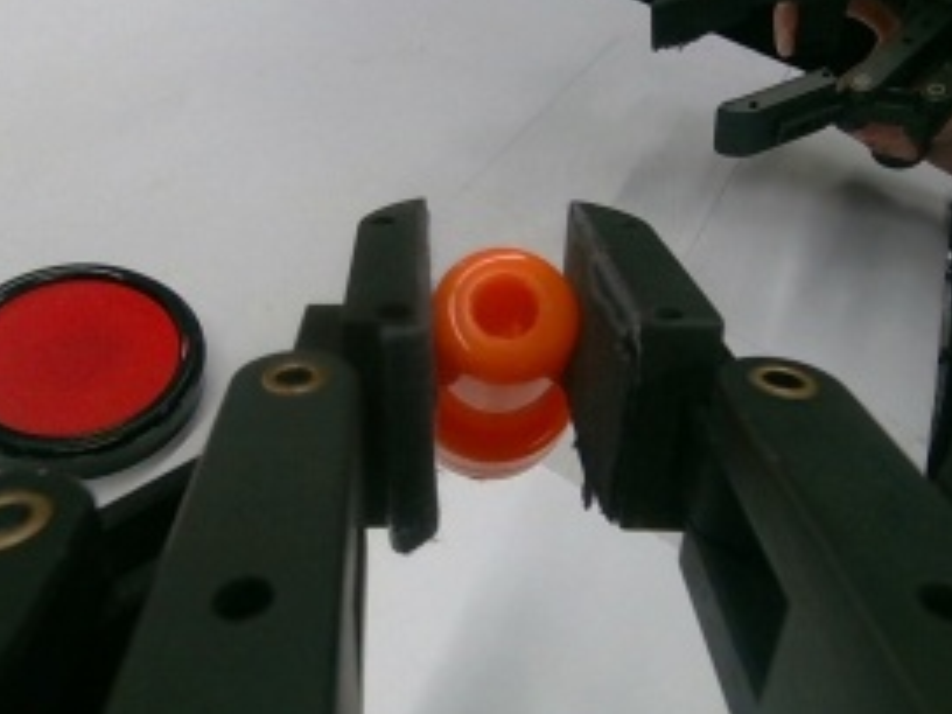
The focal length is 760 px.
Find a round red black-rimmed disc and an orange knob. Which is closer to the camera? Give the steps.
Round red black-rimmed disc: pixel (75, 348), depth ≈ 20.9 cm
Orange knob: pixel (502, 295), depth ≈ 10.3 cm
Compare the depths: 10.3 < 20.9
Closer: orange knob
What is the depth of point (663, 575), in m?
0.214
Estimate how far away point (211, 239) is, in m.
0.263
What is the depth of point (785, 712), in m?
0.061
